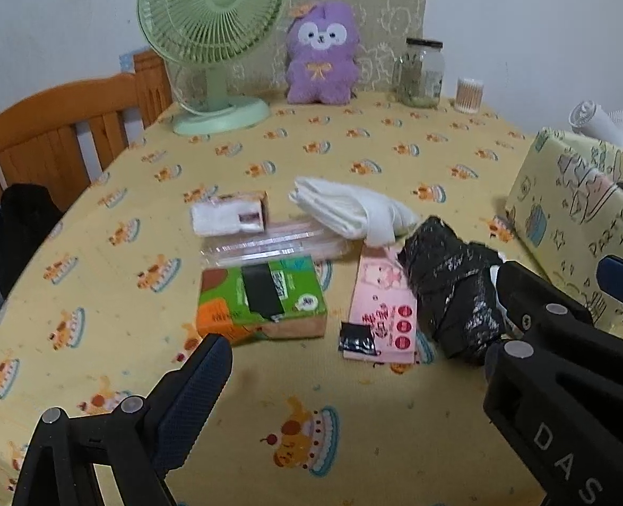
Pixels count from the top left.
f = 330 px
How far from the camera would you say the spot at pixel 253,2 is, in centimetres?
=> 34.6 centimetres
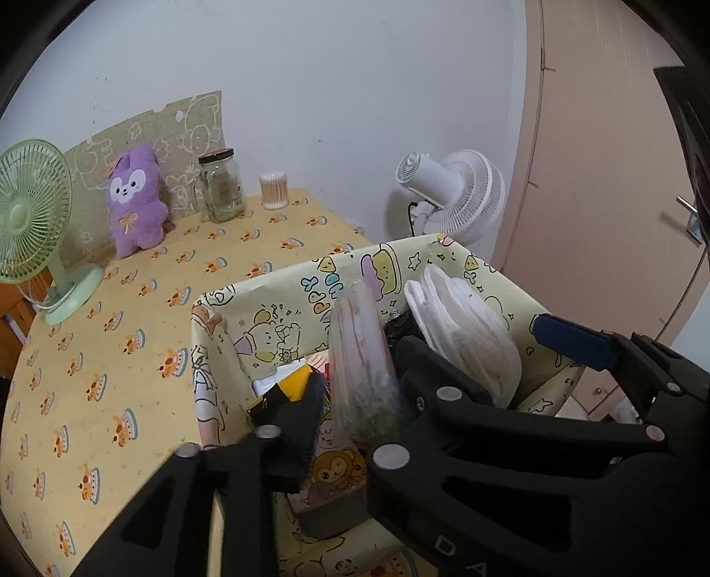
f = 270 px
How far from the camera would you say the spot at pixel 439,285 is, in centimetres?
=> 12.8 centimetres
